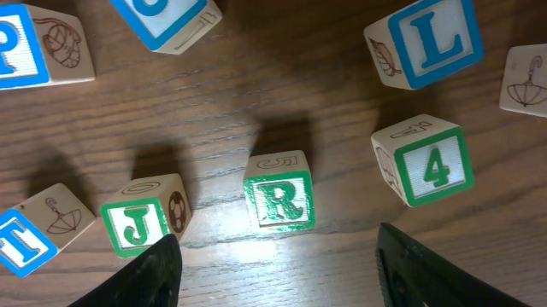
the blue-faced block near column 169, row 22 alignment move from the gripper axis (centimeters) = left 3.8, up 7.3
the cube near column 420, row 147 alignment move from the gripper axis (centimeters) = right 6.3, up 2.5
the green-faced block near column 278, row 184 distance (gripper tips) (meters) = 0.035
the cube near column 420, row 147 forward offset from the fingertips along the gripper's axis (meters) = 0.035
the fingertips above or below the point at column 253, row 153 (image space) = below
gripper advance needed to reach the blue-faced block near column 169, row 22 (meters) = 0.043
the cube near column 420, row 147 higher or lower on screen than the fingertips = higher
